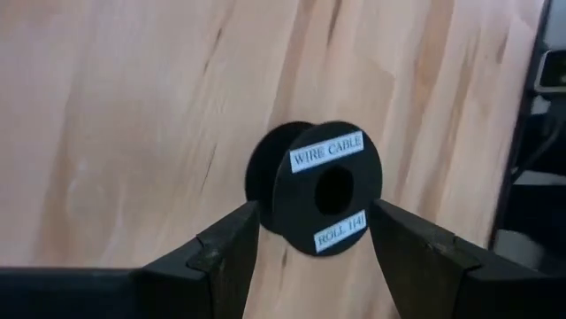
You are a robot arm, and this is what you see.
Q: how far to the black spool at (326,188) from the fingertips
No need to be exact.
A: about 4 centimeters
